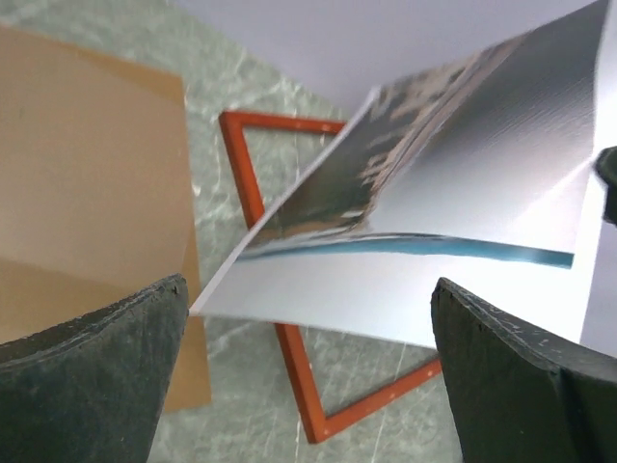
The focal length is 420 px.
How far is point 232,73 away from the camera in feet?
2.019

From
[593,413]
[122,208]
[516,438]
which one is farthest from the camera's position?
[122,208]

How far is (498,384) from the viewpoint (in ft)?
0.292

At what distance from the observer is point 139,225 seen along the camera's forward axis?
1.489 feet

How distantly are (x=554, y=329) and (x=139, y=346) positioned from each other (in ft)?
0.674

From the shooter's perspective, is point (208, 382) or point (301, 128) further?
point (301, 128)

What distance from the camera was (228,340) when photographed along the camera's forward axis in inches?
18.53

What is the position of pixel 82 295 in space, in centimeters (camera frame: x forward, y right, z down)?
(39.9, -21.3, 6.1)

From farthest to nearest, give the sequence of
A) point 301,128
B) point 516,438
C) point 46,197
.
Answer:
point 301,128 > point 46,197 > point 516,438

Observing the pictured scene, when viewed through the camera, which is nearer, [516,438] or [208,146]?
[516,438]

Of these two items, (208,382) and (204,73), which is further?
(204,73)

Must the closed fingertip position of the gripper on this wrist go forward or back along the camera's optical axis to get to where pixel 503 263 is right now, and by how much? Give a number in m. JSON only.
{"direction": "forward", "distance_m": 0.074}

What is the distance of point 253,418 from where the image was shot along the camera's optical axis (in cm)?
45.8

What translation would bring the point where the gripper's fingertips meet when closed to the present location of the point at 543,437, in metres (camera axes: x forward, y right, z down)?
(-0.079, 0.041, 0.018)

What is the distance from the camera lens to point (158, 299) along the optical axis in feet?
0.405

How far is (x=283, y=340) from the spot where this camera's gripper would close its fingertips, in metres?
0.373

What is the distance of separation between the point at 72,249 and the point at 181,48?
1.050 ft

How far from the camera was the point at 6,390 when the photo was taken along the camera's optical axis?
66mm

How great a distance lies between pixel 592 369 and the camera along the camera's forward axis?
0.221 ft

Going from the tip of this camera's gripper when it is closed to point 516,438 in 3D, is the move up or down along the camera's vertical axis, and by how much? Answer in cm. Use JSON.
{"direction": "down", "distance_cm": 2.3}

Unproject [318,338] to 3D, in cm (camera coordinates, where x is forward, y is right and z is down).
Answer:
(54.5, 1.3, 14.0)

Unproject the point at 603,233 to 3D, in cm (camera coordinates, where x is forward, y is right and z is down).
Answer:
(87.9, 64.8, 0.5)

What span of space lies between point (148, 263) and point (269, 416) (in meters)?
0.216

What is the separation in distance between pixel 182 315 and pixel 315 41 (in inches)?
22.74

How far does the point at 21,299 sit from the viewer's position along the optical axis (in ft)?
1.214

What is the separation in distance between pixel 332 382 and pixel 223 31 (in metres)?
0.527

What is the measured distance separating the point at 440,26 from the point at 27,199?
1.811ft
